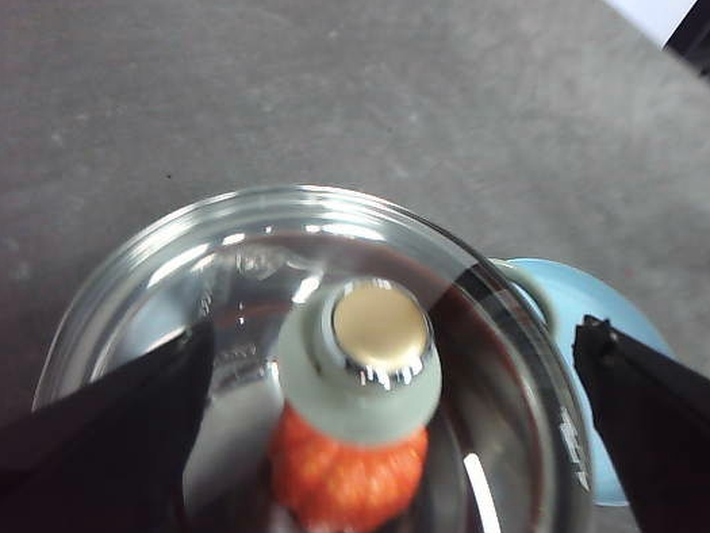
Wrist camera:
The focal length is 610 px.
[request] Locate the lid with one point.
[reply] 313,363
